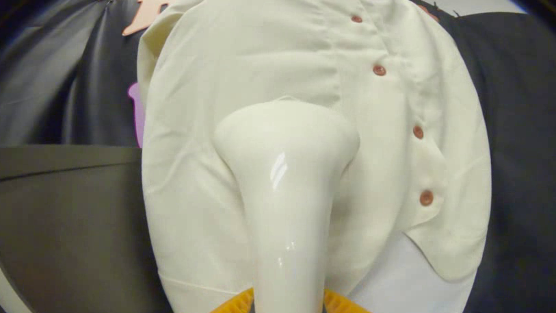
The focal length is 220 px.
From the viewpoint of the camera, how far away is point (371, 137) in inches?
7.30

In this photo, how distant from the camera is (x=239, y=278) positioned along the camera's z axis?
0.149 m

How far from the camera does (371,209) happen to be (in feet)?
0.563

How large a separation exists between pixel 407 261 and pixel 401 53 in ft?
0.878

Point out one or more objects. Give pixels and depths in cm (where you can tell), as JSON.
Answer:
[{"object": "dark grey panel", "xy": [65, 227]}, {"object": "cream button-up shirt", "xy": [257, 62], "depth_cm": 18.6}, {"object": "glossy white garment steamer", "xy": [285, 214], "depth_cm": 10.3}]

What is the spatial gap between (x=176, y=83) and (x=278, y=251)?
17.8 cm

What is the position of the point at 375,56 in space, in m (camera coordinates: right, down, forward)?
(0.100, -0.129, 0.203)

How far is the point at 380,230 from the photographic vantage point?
6.56 inches

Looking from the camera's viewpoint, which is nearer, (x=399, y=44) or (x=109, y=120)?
(x=399, y=44)

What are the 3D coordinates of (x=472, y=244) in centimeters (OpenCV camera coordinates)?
(24.1, 11.0, 17.6)

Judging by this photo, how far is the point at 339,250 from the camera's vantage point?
0.164 metres

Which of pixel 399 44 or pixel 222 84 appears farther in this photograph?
pixel 399 44

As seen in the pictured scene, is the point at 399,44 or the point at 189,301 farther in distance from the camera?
the point at 399,44

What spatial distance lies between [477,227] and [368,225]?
0.176 m

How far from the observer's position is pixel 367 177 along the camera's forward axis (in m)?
0.177

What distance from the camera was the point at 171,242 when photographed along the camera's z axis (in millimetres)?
154

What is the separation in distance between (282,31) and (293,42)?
21mm

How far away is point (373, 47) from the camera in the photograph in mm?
206
